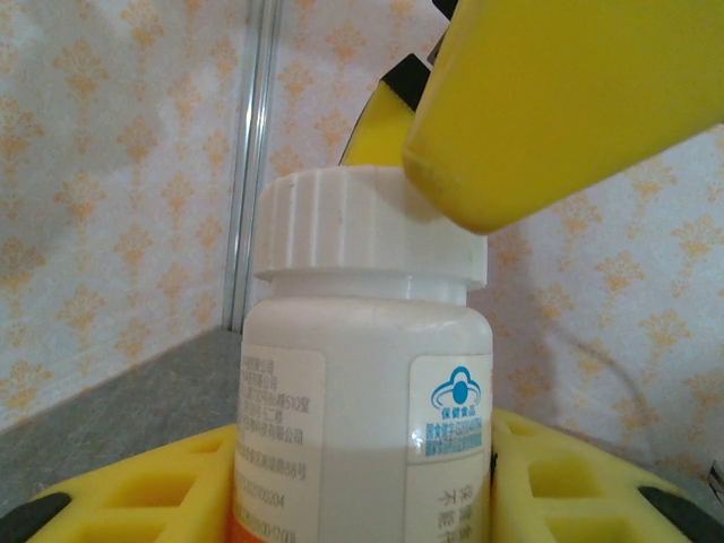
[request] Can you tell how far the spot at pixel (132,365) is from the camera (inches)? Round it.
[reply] roughly 23 in
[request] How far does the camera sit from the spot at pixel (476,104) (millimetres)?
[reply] roughly 51 mm
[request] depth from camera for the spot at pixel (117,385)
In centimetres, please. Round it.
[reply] roughly 53 cm
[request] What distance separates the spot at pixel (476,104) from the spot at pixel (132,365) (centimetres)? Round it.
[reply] roughly 63 cm
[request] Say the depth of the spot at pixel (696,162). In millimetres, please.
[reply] roughly 531 mm
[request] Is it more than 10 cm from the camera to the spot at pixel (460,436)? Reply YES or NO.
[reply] NO
